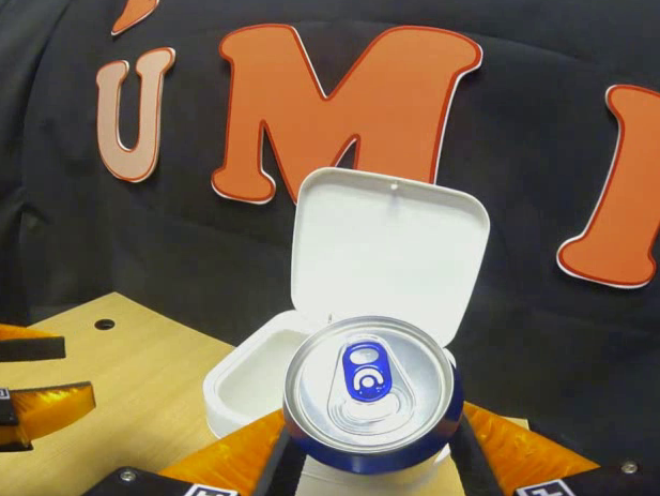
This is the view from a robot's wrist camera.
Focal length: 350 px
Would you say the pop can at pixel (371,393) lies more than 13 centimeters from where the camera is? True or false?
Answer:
false
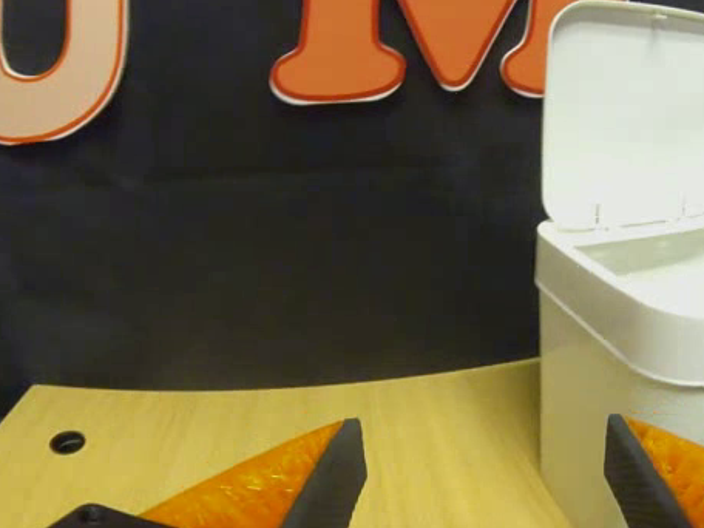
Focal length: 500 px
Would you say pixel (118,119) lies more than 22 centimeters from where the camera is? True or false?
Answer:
true
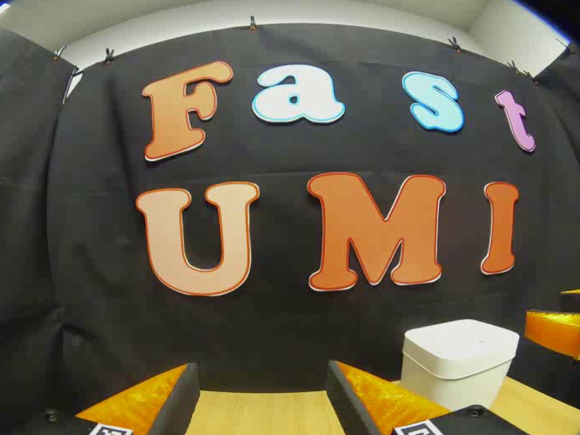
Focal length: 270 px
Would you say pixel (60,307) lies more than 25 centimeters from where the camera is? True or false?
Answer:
true
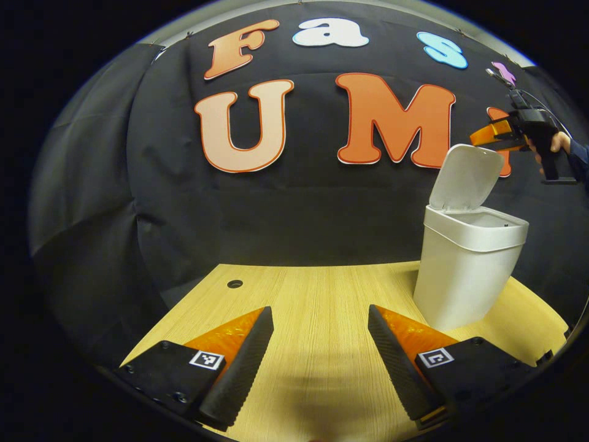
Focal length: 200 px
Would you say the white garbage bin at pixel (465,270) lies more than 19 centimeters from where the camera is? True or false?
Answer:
true
